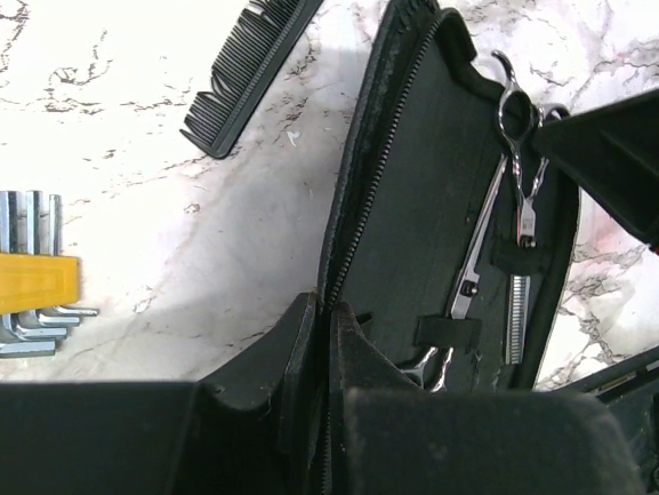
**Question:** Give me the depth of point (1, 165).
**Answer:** 156 millimetres.

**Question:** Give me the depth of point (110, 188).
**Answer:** 169 millimetres.

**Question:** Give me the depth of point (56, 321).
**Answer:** 164 millimetres.

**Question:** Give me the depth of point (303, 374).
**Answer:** 84 millimetres.

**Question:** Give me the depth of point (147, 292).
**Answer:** 180 millimetres.

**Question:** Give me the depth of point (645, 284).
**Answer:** 304 millimetres.

